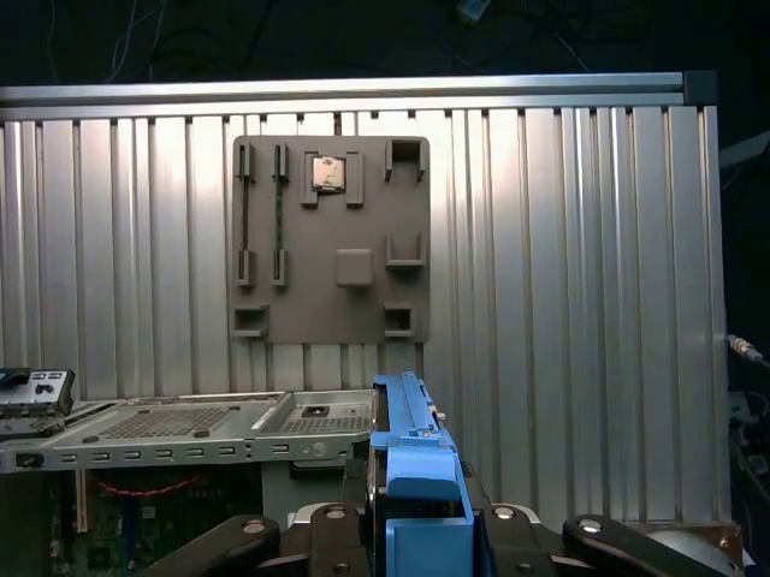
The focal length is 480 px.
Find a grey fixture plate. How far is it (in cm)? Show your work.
Pixel: (319, 259)
Endpoints: (330, 137), (330, 343)
Apparent size = 343 - 137 = 206 px
Physical size ~ 21.6 cm
Depth = focal length * physical size / apparent size = 480 * 21.6 / 206 = 50.3 cm
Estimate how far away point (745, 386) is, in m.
1.309
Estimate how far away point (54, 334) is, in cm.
50.2
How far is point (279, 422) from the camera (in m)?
0.412
